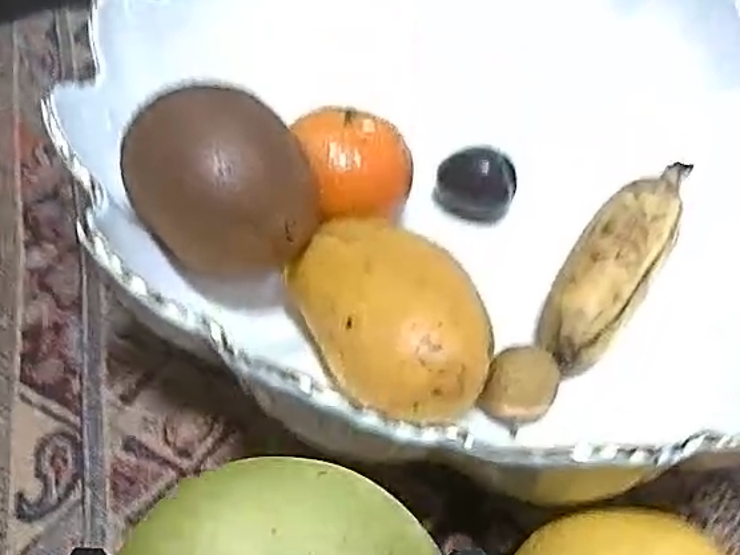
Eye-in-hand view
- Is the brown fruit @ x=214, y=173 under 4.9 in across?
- Yes.
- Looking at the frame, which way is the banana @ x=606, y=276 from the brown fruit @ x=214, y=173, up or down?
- Down.
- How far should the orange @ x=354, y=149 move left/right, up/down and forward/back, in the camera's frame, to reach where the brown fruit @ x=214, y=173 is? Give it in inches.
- 1.6 in to the left, 0.6 in down and 1.4 in back.
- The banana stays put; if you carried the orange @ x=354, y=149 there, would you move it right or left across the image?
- Right.
